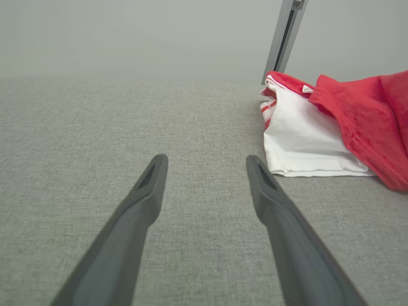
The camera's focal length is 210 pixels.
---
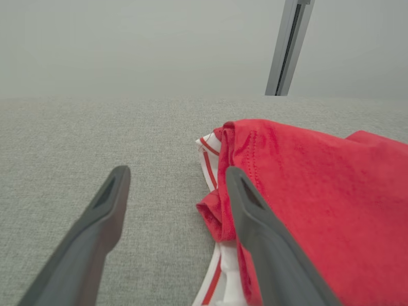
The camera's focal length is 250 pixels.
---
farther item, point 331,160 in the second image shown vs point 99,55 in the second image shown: point 99,55 in the second image shown
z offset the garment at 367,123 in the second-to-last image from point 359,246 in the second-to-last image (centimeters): 4
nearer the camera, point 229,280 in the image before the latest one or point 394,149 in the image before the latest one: point 229,280 in the image before the latest one
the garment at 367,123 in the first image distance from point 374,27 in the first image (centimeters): 62
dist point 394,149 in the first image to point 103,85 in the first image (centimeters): 39
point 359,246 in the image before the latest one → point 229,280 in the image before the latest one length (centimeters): 10
